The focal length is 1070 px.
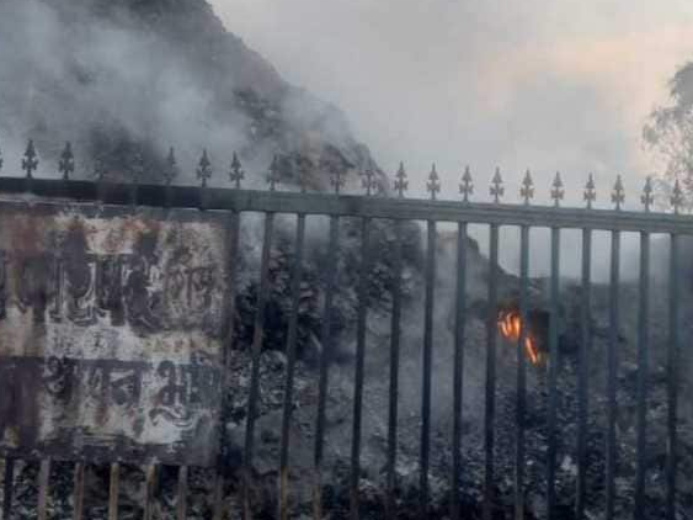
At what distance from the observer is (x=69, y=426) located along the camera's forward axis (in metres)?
4.84

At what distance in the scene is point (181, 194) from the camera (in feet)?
16.2

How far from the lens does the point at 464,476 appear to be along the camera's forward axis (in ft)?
26.5

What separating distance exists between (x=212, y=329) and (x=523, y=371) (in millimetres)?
1537

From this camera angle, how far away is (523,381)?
5.30 meters

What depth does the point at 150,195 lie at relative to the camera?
16.1 feet

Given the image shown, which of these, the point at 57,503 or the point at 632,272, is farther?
the point at 632,272

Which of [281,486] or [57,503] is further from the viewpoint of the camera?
[57,503]

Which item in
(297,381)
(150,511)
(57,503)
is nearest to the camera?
(150,511)

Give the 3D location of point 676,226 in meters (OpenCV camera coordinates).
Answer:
(1.62, -0.17, 5.39)

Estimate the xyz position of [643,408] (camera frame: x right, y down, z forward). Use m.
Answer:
(1.49, 0.75, 5.52)

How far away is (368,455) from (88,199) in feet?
12.9

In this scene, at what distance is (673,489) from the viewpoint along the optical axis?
554 cm

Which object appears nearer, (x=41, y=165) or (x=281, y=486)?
(x=281, y=486)

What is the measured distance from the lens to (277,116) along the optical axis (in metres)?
11.6

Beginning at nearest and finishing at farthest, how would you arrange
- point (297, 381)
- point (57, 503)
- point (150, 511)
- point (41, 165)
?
point (150, 511), point (57, 503), point (297, 381), point (41, 165)

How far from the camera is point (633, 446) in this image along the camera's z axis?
8.78 meters

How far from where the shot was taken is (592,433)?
8.84m

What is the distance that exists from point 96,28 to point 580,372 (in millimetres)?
8397

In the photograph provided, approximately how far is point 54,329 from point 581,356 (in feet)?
8.56

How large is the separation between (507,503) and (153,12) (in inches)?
295

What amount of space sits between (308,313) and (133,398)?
424 cm

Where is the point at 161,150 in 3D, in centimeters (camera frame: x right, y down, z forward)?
(-188, -111, 1074)
